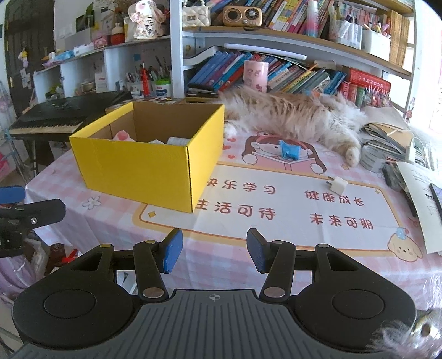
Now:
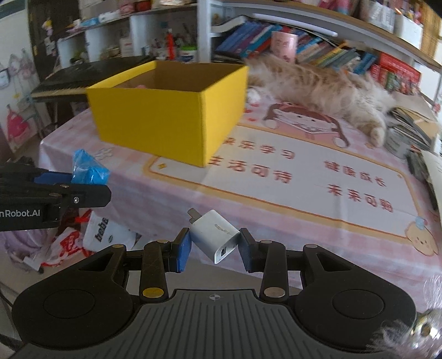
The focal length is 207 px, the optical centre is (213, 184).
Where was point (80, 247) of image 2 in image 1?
hidden
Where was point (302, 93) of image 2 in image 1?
[276, 123]
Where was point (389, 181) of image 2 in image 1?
[367, 199]
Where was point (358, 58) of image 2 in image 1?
[328, 78]
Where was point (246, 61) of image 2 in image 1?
[220, 94]
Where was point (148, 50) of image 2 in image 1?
[122, 85]
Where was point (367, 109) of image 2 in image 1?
[341, 130]
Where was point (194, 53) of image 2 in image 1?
[167, 87]
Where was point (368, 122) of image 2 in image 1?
[342, 143]
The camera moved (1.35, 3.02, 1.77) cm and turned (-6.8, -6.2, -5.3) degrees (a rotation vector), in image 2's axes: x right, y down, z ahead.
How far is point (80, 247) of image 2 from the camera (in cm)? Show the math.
Match in image 1: hidden, so can't triangulate
Depth by eye ≈ 86.9 cm
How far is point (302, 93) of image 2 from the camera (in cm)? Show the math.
Match in image 1: (276, 123)
Lens distortion: too large to triangulate
Depth by eye ≈ 47.9 cm
